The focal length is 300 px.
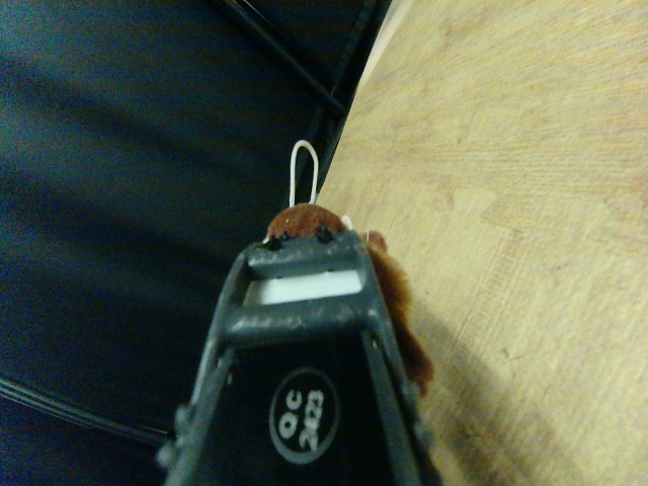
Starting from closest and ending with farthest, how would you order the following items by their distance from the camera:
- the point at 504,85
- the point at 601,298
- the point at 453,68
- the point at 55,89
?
the point at 601,298 < the point at 504,85 < the point at 453,68 < the point at 55,89

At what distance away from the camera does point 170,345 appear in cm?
66.3

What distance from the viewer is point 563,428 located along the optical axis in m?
0.116

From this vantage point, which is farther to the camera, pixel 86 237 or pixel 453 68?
pixel 86 237

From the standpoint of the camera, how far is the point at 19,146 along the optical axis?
0.566 metres

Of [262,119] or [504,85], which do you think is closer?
[504,85]

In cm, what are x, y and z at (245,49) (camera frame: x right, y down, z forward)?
(-13.1, -43.4, 70.7)

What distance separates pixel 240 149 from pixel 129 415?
633mm

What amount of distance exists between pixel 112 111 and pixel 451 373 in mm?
734

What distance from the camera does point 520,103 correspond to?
212mm

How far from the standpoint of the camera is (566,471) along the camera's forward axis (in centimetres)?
10.8

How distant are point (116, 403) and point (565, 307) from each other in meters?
0.774

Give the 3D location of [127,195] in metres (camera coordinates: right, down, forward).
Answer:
(-0.373, -0.067, 0.638)

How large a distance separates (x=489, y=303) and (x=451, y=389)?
0.056m

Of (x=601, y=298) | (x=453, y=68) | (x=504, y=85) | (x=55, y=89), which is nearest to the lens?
(x=601, y=298)

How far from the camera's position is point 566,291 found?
0.136 m

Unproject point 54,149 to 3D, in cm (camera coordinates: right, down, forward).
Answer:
(-49.0, -15.7, 58.7)

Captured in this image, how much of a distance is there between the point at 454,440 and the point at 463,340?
5.4 centimetres

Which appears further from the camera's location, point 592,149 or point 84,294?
point 84,294

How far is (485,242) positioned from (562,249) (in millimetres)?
49

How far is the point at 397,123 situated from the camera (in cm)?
42.6

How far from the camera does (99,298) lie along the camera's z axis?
2.034ft

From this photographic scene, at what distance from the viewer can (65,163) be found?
59.5cm
